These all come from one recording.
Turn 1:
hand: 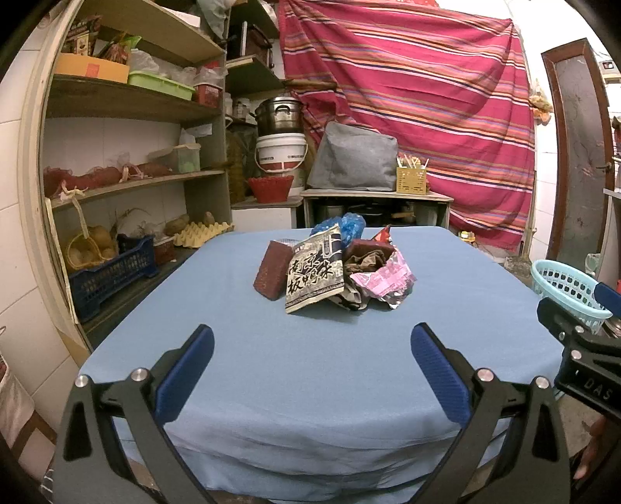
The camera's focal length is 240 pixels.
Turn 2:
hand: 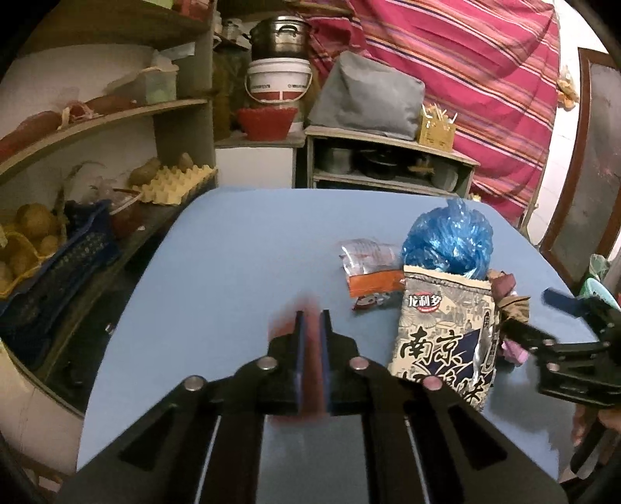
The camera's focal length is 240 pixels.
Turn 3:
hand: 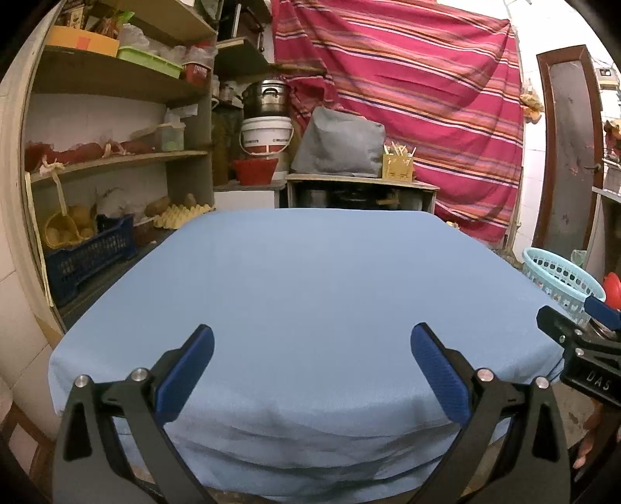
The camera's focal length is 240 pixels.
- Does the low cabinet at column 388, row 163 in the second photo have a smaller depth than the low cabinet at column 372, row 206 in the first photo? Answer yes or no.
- Yes
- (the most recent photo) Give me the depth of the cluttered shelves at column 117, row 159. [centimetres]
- 44 cm
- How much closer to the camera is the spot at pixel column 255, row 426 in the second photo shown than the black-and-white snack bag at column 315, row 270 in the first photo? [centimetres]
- 27 cm
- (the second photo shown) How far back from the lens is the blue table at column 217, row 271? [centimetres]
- 27 cm
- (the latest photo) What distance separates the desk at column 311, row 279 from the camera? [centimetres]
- 32 cm
